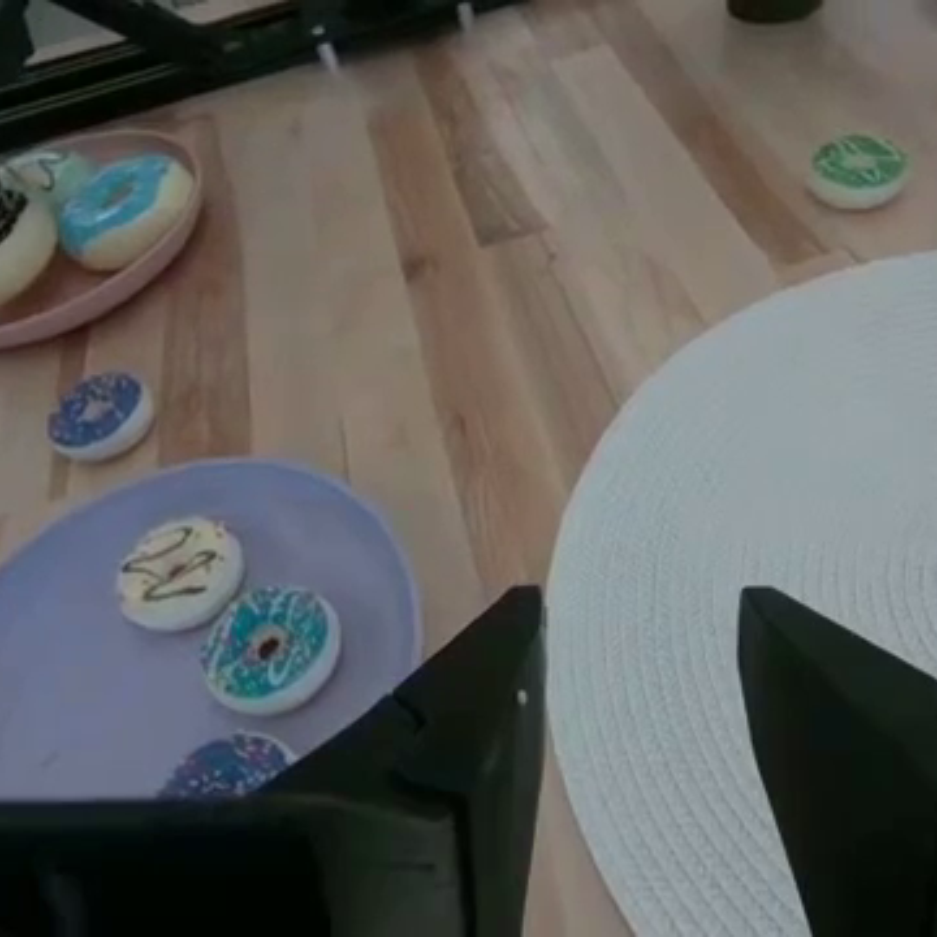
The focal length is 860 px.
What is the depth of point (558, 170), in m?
0.494
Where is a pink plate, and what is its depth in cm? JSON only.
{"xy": [71, 295], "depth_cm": 48.0}
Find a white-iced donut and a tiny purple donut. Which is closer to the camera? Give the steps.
White-iced donut: pixel (180, 571), depth ≈ 32.5 cm
Tiny purple donut: pixel (232, 766), depth ≈ 27.5 cm
Depths: 27.5 < 32.5
Closer to the camera: tiny purple donut
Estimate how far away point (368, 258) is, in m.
0.470
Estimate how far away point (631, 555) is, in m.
0.323
